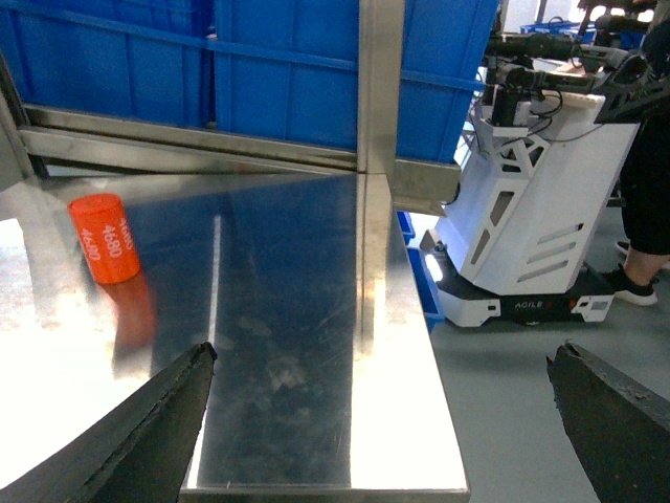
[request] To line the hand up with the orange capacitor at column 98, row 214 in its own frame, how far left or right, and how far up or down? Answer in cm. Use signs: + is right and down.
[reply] -24.6, 9.3
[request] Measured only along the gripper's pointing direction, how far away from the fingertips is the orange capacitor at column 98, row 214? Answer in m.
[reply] 0.289
